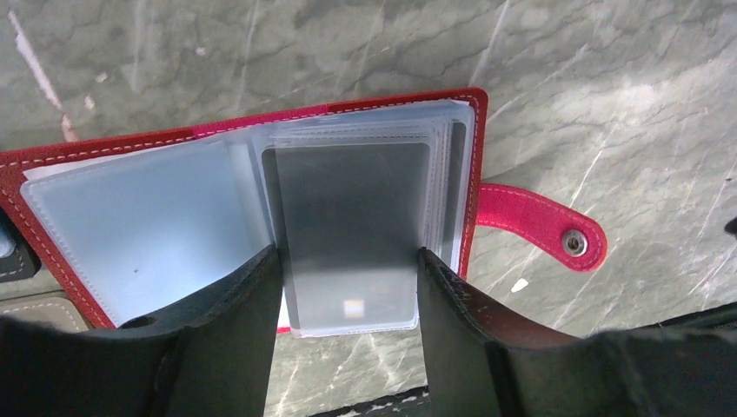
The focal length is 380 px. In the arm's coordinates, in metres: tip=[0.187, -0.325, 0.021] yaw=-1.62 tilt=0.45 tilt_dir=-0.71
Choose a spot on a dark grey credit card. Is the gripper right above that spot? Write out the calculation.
Dark grey credit card: at (352, 209)
Spot straight below the gripper: (352, 254)
Error right in the image: about -0.001 m
Error up in the image: about 0.024 m
Image right, in the arm's axes = (cos(yaw), sin(yaw)) = (cos(-1.62), sin(-1.62)) = (-0.049, -0.999)
Image up, in the arm's axes = (-sin(yaw), cos(yaw)) = (0.999, -0.049)
Move = error right * image right + error up * image up = -0.001 * (-0.049, -0.999) + 0.024 * (0.999, -0.049) = (0.024, 0.000) m
New position = tip + move = (0.187, -0.325) + (0.024, 0.000) = (0.211, -0.325) m
Distance to move = sqrt(0.024^2 + 0.000^2) = 0.024 m
Lined up (within 0.02 m)? 0.024 >= 0.02, so no
